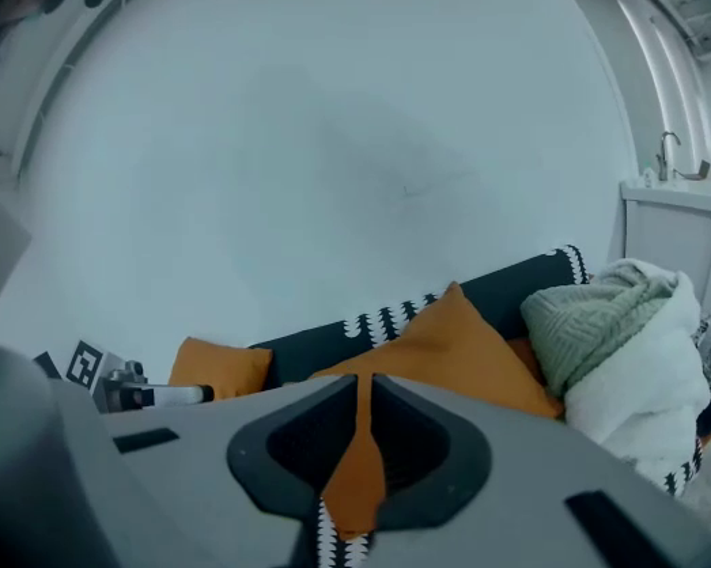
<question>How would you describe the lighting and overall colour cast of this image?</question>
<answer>The lighting is dim and muted, with a cool, bluish-green cast.</answer>
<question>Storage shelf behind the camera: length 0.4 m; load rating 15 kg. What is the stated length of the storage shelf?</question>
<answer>The stated length of the storage shelf is 0.4 m.</answer>
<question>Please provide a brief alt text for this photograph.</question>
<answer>Wrist-camera view of cushions and blankets by a wall</answer>
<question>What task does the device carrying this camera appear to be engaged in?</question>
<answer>It appears to be handling or arranging the soft furnishings in front of it.</answer>
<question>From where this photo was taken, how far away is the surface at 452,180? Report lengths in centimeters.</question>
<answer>47.2</answer>
